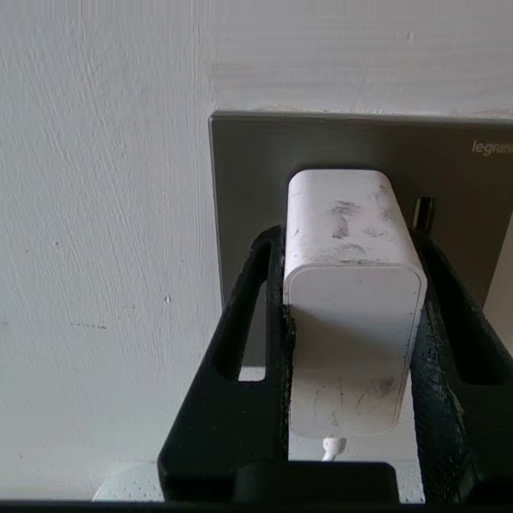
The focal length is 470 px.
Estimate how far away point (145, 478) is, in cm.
19.6
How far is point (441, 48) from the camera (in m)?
0.124
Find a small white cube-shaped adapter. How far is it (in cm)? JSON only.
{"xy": [355, 278], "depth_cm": 9.5}
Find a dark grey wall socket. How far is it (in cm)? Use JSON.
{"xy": [453, 161], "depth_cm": 12.8}
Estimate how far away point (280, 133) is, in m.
0.124
